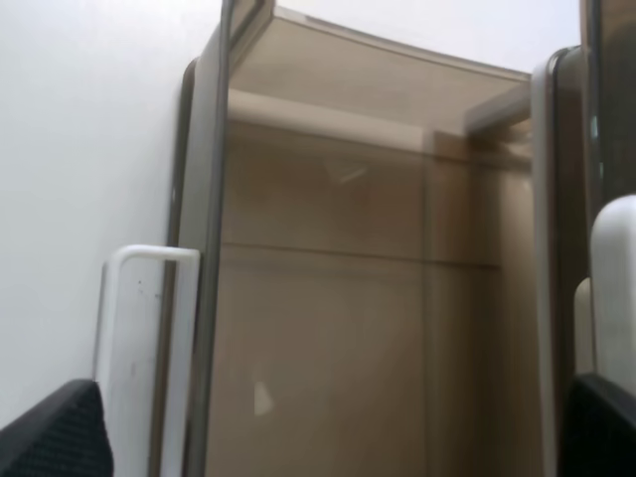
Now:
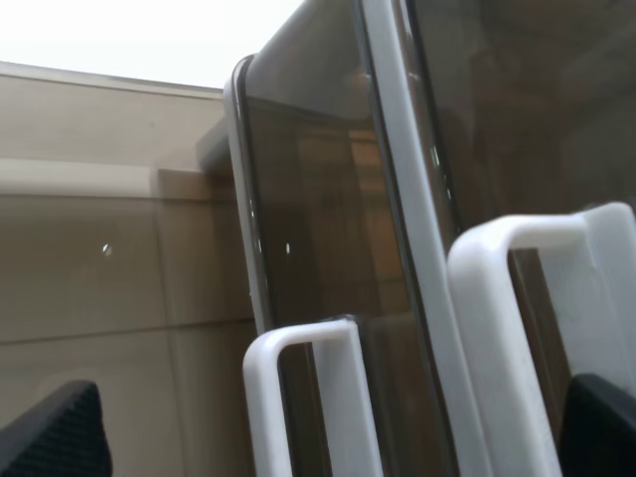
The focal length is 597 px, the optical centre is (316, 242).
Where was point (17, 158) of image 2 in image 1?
[342, 110]
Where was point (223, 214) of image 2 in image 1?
[476, 174]
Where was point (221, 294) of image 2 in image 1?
[467, 242]
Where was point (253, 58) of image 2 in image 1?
[570, 50]
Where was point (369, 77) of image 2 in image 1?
out of view
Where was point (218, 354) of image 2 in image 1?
[461, 290]
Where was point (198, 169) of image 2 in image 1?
[463, 133]
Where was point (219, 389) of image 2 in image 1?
[459, 318]
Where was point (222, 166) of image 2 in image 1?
[485, 134]
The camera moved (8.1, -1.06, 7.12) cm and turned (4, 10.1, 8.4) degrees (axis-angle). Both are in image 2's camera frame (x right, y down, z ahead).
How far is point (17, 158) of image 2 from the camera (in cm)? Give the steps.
In image 1: (342, 110)
Lens distortion: small
With the camera's turn undone = (342, 110) rotated by (-4, -10.1, -8.4) degrees = (220, 157)
Parallax in x = 220 - 17 = 203 px
Pixels from centre = 220 - 316 = -96 px
Depth = (focal length * move right - pixels from centre * move ahead) / parallax = (597 * 8.1 - (-96) * 7.12) / 203 = (4835.7 - (-683.52)) / 203 = 5519.22 / 203 = 27.2 cm
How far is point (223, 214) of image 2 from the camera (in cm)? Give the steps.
In image 1: (476, 174)
Lens distortion: small
With the camera's turn undone = (476, 174) rotated by (-4, -10.1, -8.4) degrees = (359, 203)
Parallax in x = 359 - 223 = 136 px
Pixels from centre = 359 - 316 = 43 px
Depth = (focal length * move right - pixels from centre * move ahead) / parallax = (597 * 8.1 - 43 * 7.12) / 136 = (4835.7 - 306.16) / 136 = 4529.54 / 136 = 33.3 cm
